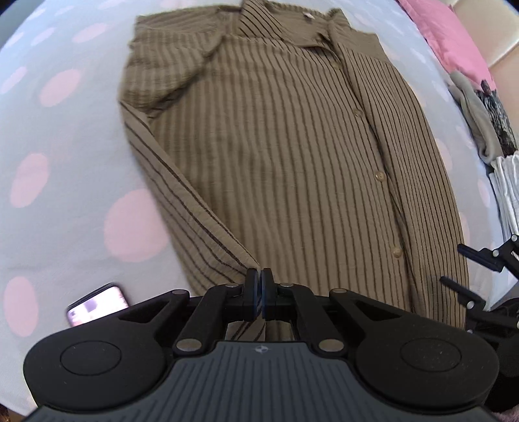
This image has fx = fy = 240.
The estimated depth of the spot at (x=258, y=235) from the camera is 0.208 m.
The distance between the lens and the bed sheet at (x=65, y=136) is 0.198 m.
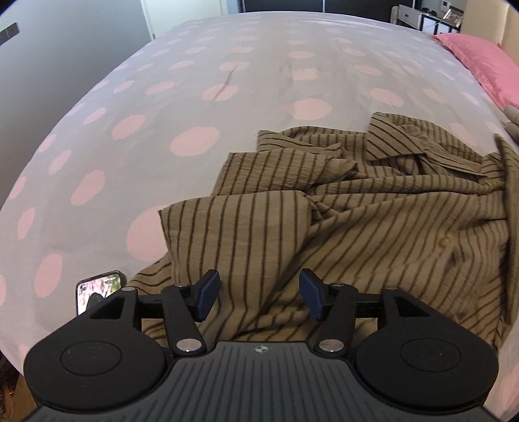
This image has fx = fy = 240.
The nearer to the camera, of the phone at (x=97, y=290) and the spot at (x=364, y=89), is the phone at (x=97, y=290).
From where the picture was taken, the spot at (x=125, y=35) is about 1.376 m away.
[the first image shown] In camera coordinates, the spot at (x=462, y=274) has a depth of 0.265 m.
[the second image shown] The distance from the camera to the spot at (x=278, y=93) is 0.383 m.
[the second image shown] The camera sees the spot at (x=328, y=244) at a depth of 0.174 m.
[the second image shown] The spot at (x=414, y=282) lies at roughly 0.152 m from the camera.
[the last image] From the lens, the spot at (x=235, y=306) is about 0.154 m away.
